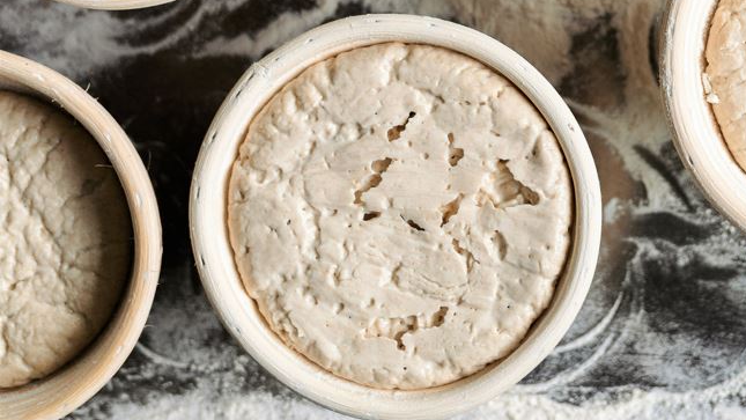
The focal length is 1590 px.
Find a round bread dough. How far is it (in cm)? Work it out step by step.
Pixel: (399, 213)
Edge pixels: (292, 81), (510, 348)
Size in the image = √((510 − 292)² + (348 − 81)²) = 345 px
Physical size ≈ 15.4 cm
Depth = focal length × physical size / size in the image = 1590 × 15.4 / 345 = 71.0 cm
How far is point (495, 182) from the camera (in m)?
0.708
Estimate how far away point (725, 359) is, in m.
0.780
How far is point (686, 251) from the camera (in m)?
0.780
